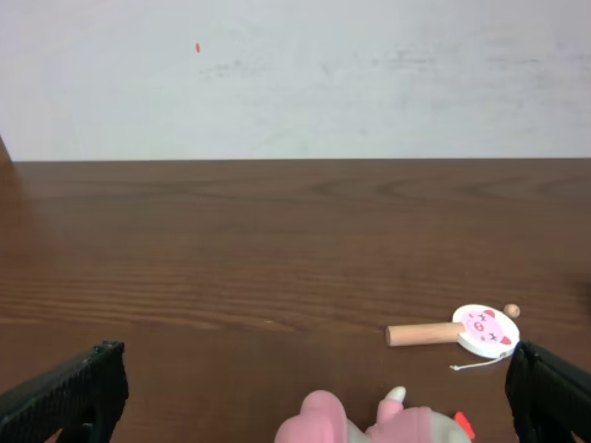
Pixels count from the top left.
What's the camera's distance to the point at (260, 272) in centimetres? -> 39.1 cm
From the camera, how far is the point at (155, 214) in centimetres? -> 49.7 cm
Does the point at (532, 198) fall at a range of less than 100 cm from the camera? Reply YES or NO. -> YES
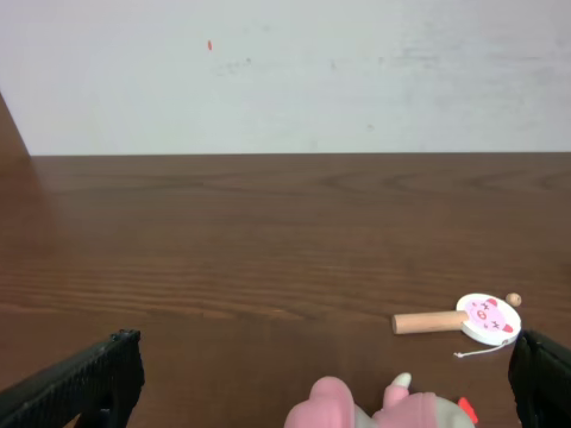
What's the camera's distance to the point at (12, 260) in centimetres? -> 43.5 cm
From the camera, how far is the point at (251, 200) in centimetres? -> 50.2 cm
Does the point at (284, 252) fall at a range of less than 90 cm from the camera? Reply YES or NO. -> YES
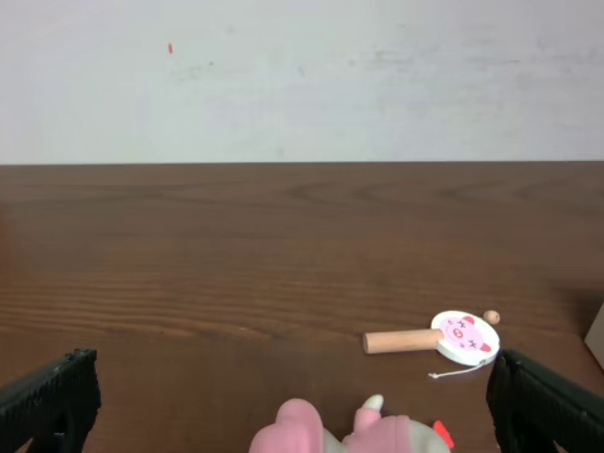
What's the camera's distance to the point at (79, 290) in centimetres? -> 37.5 cm
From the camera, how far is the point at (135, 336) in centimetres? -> 32.6 cm
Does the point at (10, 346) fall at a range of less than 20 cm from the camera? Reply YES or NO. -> NO
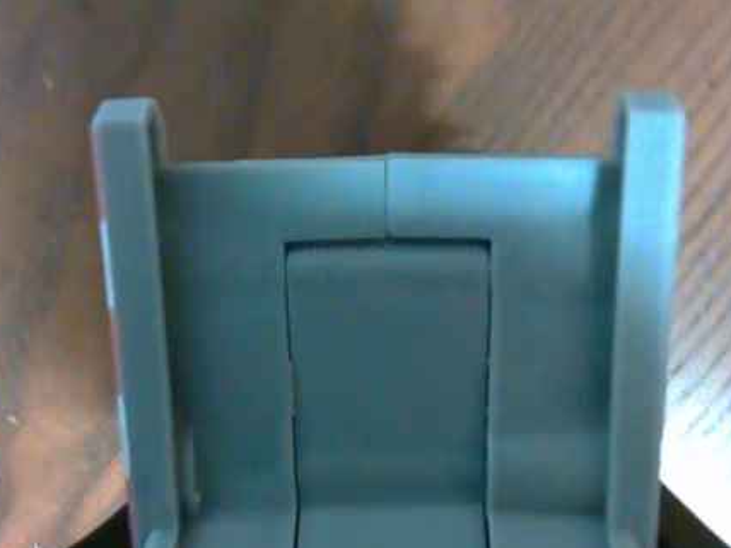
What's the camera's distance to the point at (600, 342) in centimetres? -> 6.3 cm
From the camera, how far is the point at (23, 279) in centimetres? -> 11.8 cm
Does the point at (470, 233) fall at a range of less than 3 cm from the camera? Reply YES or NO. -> NO
